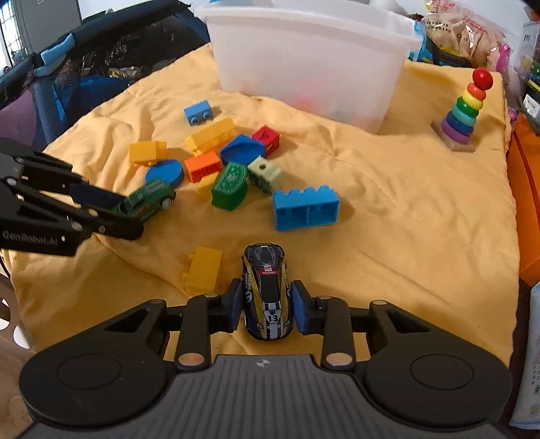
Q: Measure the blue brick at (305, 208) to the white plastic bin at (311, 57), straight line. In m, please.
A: 0.160m
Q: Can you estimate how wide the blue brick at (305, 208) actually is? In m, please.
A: 0.028m
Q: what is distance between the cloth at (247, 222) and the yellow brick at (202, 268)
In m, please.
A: 0.051m
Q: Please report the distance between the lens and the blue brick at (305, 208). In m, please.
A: 0.177m
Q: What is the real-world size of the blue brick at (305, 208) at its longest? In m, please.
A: 0.048m
